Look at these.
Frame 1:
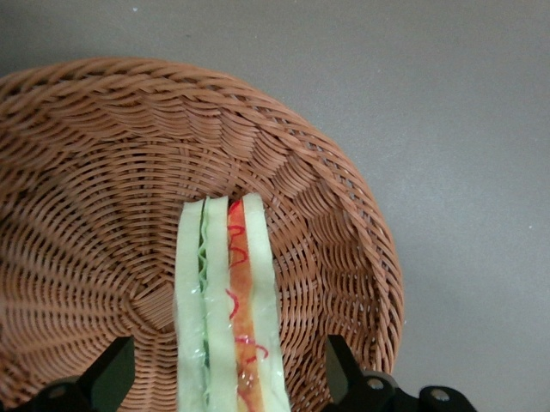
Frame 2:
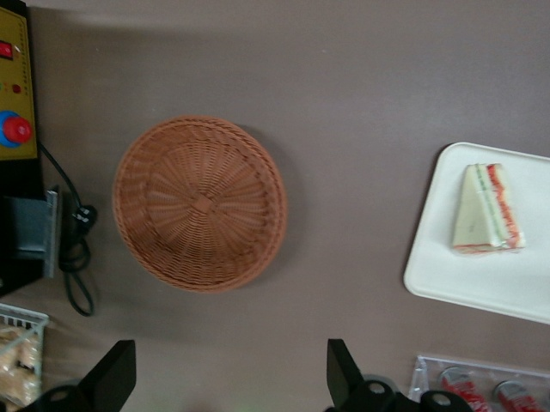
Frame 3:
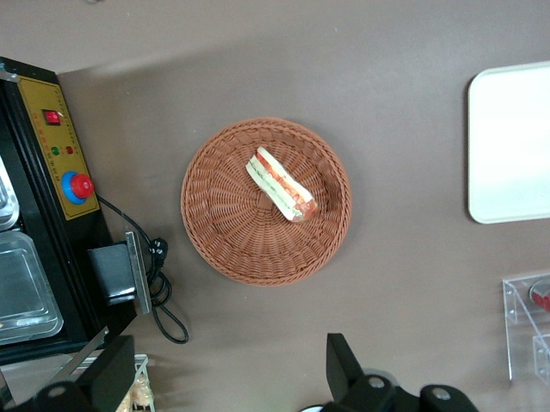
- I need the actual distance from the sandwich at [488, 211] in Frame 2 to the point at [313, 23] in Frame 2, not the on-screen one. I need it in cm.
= 38.7
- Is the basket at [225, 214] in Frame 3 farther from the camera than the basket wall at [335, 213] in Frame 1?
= Yes
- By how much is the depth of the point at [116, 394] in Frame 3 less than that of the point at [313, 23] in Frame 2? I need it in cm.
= 39.1
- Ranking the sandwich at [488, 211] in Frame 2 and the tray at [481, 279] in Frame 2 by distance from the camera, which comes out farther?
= tray
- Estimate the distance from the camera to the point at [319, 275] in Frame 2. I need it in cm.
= 59.7
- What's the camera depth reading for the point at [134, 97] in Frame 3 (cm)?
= 60.4
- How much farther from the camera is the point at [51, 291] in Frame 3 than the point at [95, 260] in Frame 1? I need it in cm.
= 34.8
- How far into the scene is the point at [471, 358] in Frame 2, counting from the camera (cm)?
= 59.5
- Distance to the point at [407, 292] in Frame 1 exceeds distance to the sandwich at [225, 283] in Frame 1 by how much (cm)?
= 9.3
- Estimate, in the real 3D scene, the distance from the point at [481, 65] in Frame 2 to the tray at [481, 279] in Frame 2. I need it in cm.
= 34.6
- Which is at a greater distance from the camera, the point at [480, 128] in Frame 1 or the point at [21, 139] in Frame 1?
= point at [480, 128] in Frame 1
